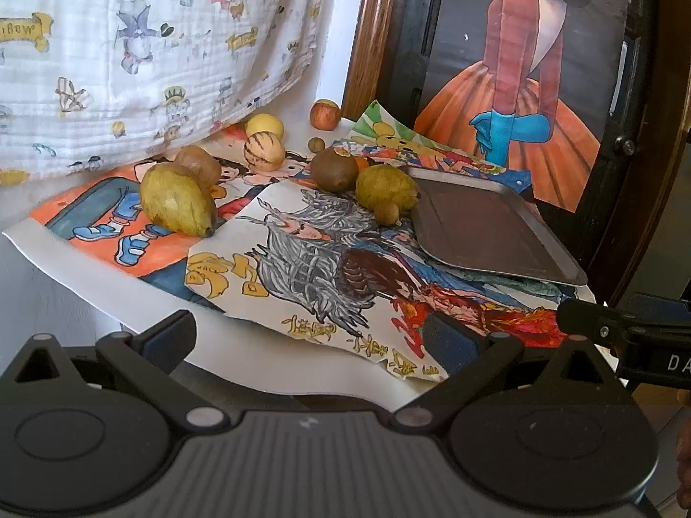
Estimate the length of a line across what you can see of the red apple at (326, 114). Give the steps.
True span ≈ 6.4 cm
Edge pixels: (310, 111), (339, 118)
Apparent span = √((339 - 310)² + (118 - 111)²) = 30 px
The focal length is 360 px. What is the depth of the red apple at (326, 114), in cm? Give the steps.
Depth = focal length · true span / apparent span = 360 · 6.4 / 30 = 76.8 cm
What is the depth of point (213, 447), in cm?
5.0
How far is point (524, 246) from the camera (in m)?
0.37
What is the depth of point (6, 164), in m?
0.20
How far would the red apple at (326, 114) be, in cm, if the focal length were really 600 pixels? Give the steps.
Depth = focal length · true span / apparent span = 600 · 6.4 / 30 = 128.0 cm
